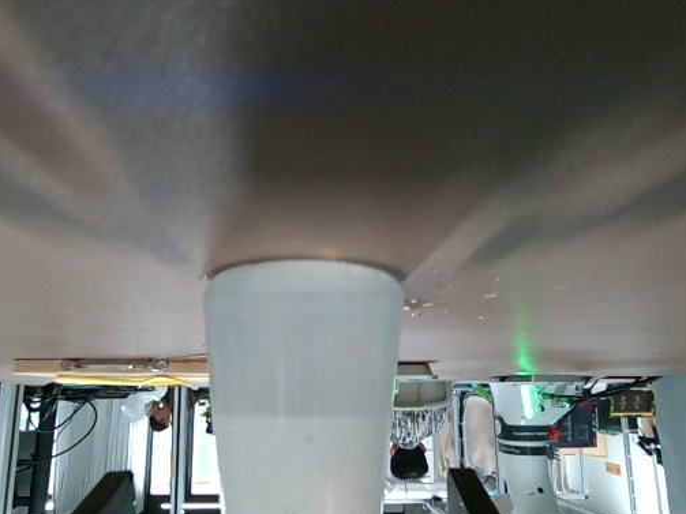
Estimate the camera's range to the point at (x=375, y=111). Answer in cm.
8.0 cm
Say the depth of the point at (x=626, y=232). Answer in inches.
5.5 in
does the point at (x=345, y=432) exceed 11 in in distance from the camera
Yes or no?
no
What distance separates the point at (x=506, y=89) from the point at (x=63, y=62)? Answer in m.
0.058 m
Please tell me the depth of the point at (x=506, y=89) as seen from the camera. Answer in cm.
7.5 cm
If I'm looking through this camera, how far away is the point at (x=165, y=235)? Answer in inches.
5.4 in
